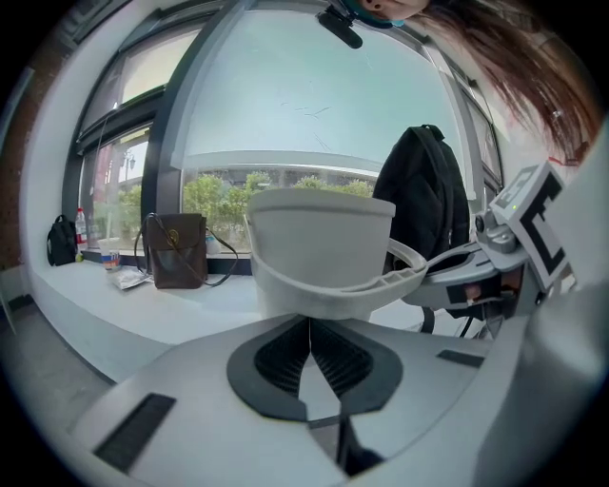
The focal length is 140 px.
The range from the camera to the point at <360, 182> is 20 inches.
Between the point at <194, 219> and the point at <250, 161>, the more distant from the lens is the point at <250, 161>.
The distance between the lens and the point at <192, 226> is 12 inches.
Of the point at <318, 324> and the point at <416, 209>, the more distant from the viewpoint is the point at <416, 209>.
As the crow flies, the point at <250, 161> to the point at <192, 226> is 11 inches.
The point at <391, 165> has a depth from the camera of 13 inches.
